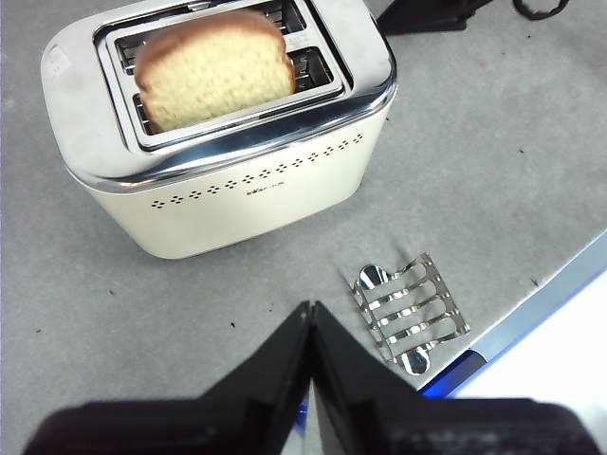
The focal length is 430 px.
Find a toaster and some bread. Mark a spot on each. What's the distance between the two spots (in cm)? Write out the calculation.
Toaster: at (207, 185), depth ≈ 30.6 cm
Bread: at (210, 66), depth ≈ 28.9 cm
Gap across the image ≈ 7.8 cm
Depth gap = 30.6 - 28.9 = 1.7 cm
Distance = sqrt(gap across the image^2 + depth gap^2) = sqrt(7.8^2 + 1.7^2) = 8.0 cm
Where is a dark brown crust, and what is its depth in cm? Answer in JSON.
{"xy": [167, 40], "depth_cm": 27.8}
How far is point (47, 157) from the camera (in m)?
0.480
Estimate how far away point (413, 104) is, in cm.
53.8
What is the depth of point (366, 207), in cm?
48.3
